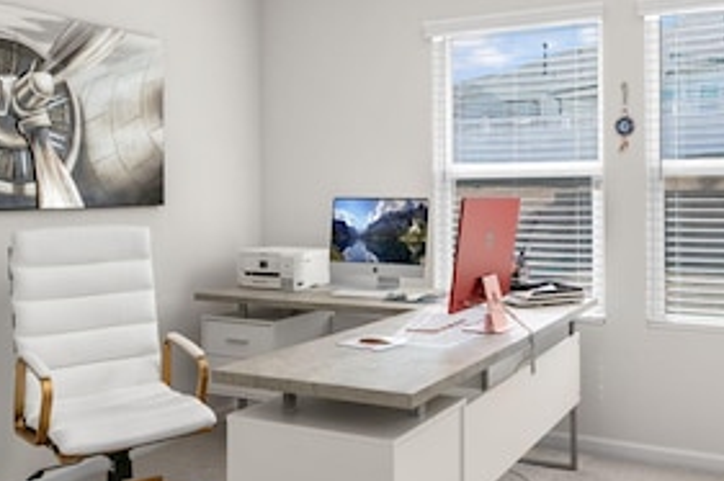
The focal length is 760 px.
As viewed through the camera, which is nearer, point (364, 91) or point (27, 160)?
point (27, 160)

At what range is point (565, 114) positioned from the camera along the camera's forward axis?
362cm

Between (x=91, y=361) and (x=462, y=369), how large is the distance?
5.39ft

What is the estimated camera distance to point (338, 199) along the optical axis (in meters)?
3.96

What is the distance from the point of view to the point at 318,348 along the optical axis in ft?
7.70

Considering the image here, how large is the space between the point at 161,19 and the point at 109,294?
1.50 meters

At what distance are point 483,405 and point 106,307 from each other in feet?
5.25

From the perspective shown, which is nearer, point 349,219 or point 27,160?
point 27,160

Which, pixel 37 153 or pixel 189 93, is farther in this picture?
pixel 189 93

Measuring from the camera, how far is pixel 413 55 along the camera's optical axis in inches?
156

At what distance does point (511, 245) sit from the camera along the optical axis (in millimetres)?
2658

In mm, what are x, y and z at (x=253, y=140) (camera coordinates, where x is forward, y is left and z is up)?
(4465, 608, 594)

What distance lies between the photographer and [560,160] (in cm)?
365

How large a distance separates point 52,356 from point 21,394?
0.22 metres

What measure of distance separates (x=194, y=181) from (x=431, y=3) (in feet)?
5.10

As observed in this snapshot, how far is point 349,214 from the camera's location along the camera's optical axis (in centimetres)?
386

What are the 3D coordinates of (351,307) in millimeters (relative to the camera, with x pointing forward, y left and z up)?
(3412, 30, -290)

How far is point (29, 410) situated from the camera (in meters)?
2.85

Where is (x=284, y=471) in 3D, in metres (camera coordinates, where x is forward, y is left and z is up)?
(2.00, 0.19, -0.58)

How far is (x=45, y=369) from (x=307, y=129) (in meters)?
2.09

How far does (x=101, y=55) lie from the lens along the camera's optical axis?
11.5 feet
